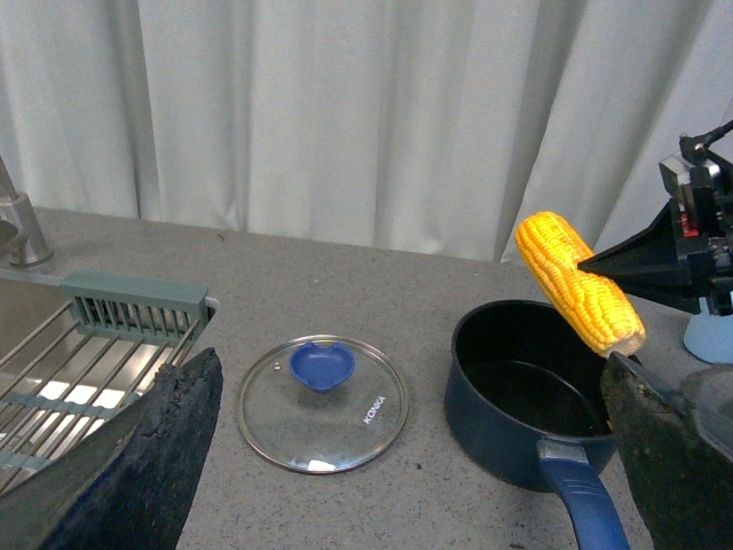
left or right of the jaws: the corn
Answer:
Right.
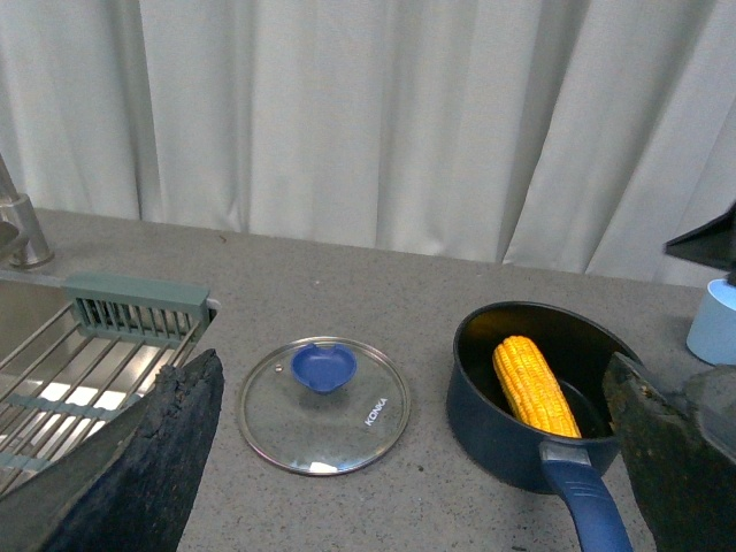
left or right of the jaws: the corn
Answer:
Right.
